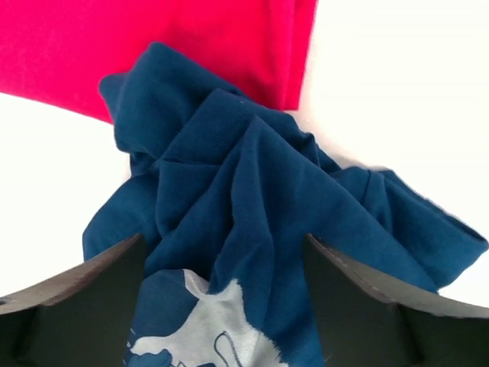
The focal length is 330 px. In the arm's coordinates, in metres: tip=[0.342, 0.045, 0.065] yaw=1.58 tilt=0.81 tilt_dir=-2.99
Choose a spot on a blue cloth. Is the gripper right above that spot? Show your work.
Blue cloth: pixel (228, 187)
Where the gripper would land: (222, 243)
Offset right in the image: about 0.002 m
Offset up in the image: about 0.026 m
Image right, in the arm's axes = (cos(yaw), sin(yaw)) = (cos(1.58), sin(1.58)) = (-0.009, 1.000)
Image up, in the arm's axes = (-sin(yaw), cos(yaw)) = (-1.000, -0.009)
Move = offset right * image right + offset up * image up = 0.002 * (-0.009, 1.000) + 0.026 * (-1.000, -0.009) = (-0.026, 0.002) m
New position = tip + move = (0.342, 0.045) + (-0.026, 0.002) = (0.316, 0.047) m
Length of the move = sqrt((-0.026)^2 + 0.002^2) = 0.026 m
Lined up (within 0.02 m)? 0.026 >= 0.02, so no
